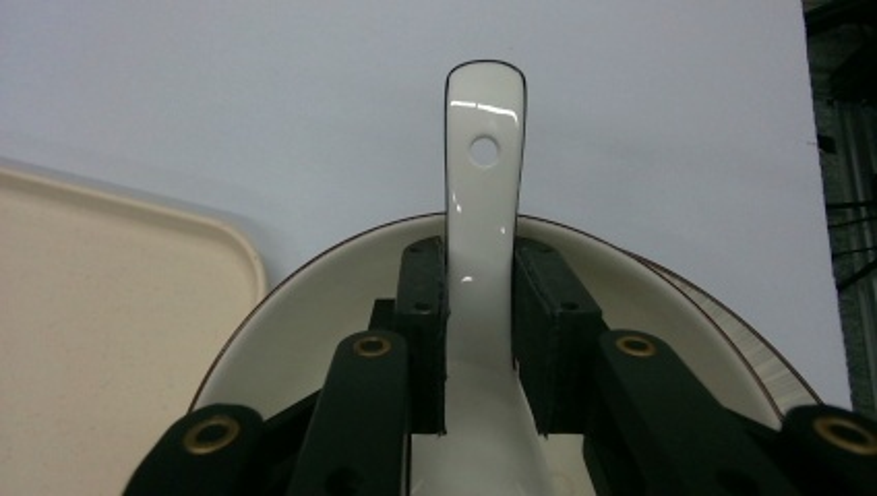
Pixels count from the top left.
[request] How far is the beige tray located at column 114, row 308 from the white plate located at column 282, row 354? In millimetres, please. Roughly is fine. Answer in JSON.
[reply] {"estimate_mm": 104}
